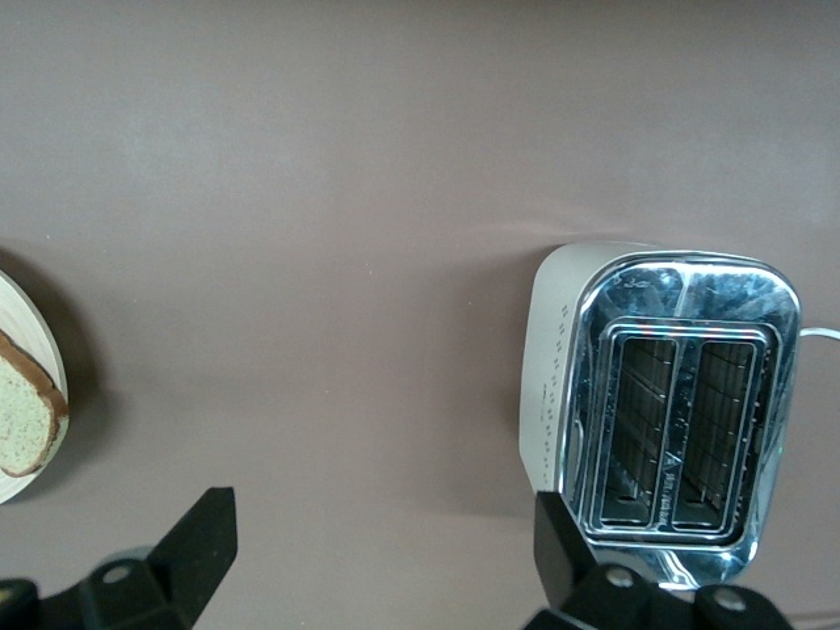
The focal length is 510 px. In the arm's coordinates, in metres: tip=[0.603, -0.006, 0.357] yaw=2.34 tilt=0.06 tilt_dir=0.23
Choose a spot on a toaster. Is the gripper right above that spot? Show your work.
Toaster: at (670, 408)
Where the gripper would land: (419, 317)
Error right in the picture ≈ 0.177 m
Error up in the picture ≈ -0.037 m
Picture right, in the arm's axes = (cos(yaw), sin(yaw)) = (cos(2.34), sin(2.34)) = (-0.696, 0.718)
Picture up, in the arm's axes = (-sin(yaw), cos(yaw)) = (-0.718, -0.696)
Move = error right × picture right + error up × picture up = 0.177 × (-0.696, 0.718) + (-0.037) × (-0.718, -0.696) = (-0.097, 0.153) m
Target = tip + move = (0.603, -0.006) + (-0.097, 0.153) = (0.506, 0.147) m
Distance to move = √((-0.097)² + 0.153²) = 0.181 m
Lined up (within 0.02 m)? 0.181 ≥ 0.02, so no
